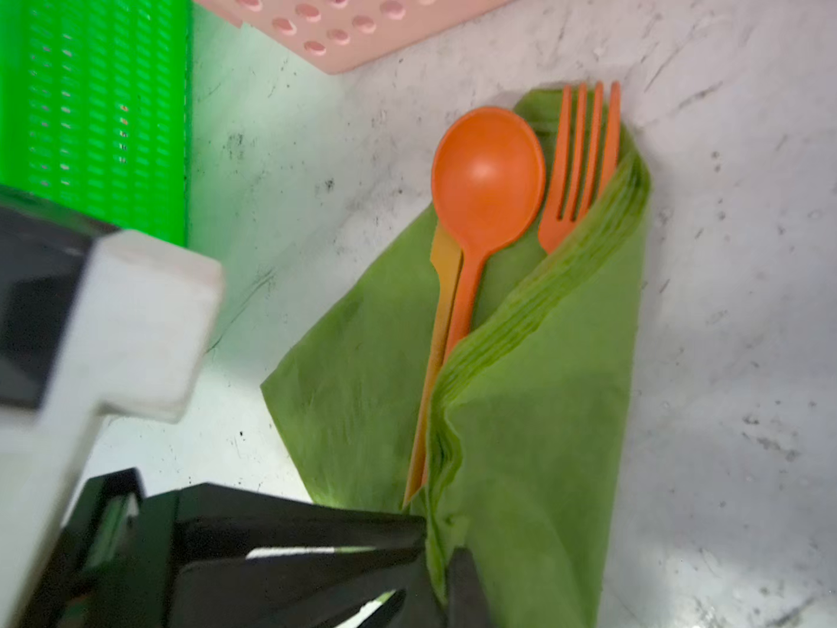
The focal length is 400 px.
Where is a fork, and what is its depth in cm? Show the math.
Location: (572, 195)
Edges: (552, 162), (613, 173)
Apparent size = sqrt((613 - 552)^2 + (173 - 162)^2) = 62 px
Actual size: about 2.0 cm
Distance from the camera = focal length * actual size / apparent size = 400 * 2.0 / 62 = 12.9 cm
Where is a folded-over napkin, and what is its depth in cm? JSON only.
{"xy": [355, 358], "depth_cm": 18.7}
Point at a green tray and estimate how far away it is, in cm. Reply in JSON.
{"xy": [60, 109], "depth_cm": 20.7}
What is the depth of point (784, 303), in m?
0.107
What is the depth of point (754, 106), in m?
0.111
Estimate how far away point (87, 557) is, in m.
0.105
